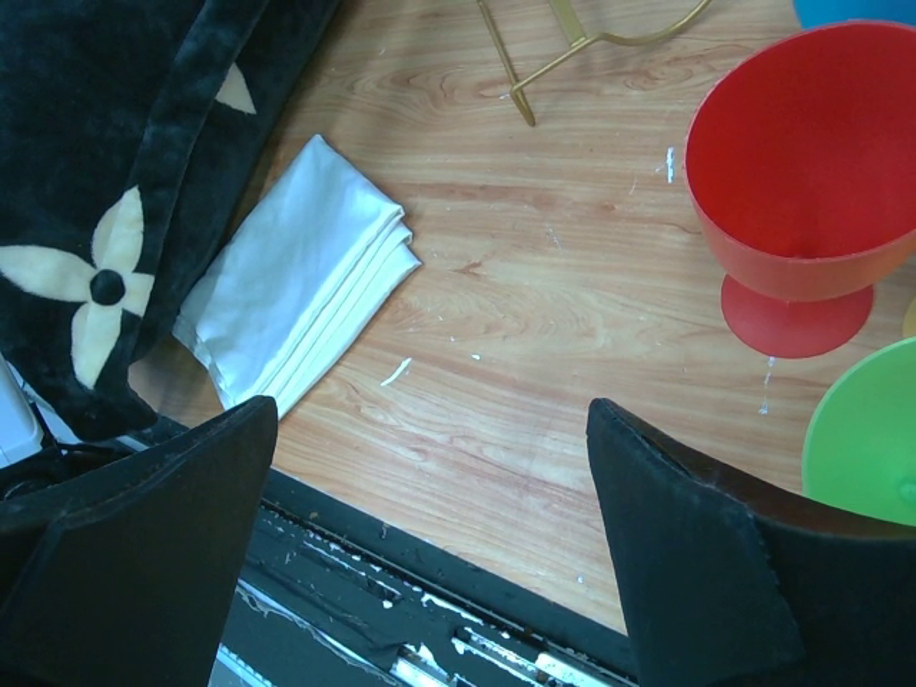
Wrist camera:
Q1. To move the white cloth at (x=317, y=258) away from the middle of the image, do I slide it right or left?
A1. left

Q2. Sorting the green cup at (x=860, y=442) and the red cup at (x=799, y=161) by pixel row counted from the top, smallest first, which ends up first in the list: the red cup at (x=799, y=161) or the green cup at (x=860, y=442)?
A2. the red cup

